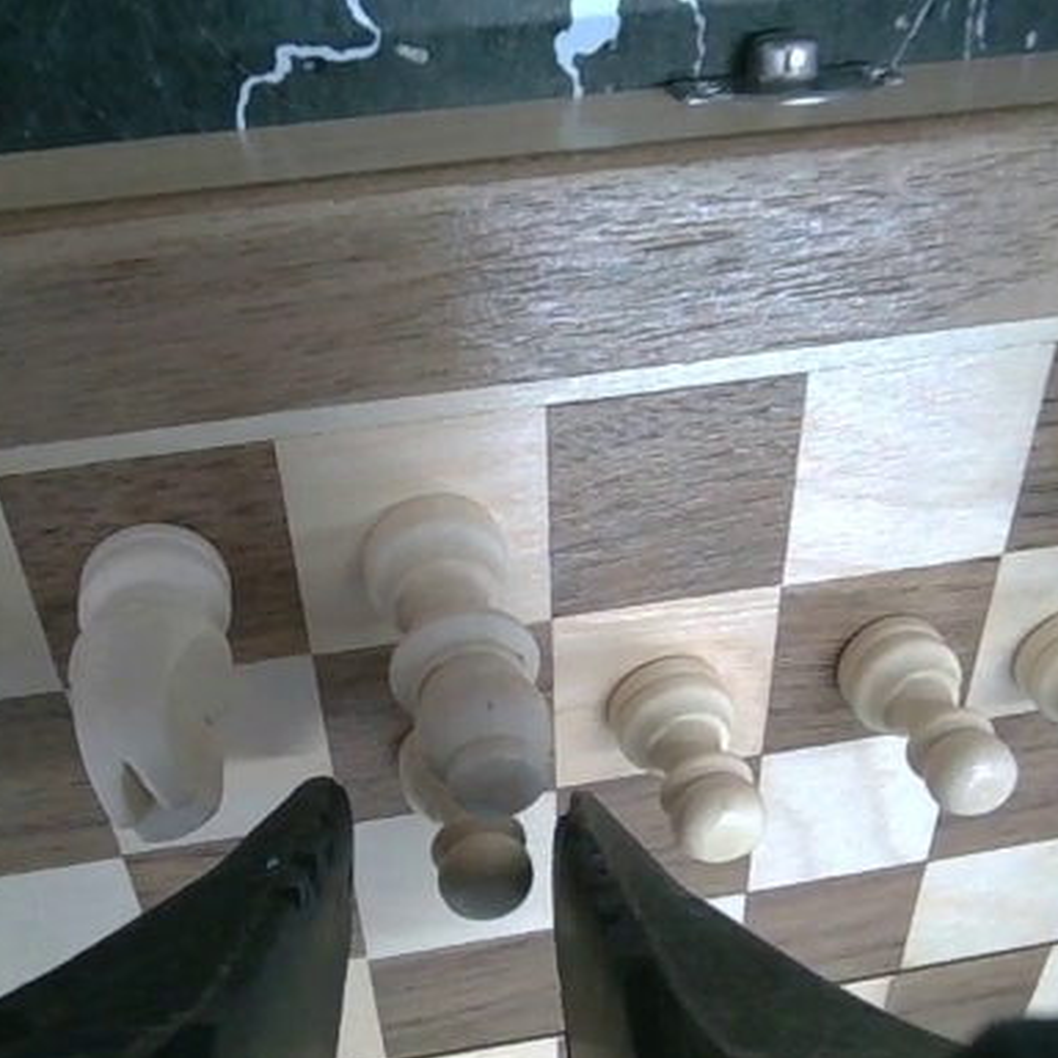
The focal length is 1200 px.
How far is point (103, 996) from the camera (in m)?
0.081
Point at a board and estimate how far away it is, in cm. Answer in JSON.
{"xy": [767, 367], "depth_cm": 13.5}
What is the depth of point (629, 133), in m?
0.123
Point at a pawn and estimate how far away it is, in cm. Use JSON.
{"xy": [896, 670], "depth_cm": 15.5}
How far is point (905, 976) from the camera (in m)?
0.213
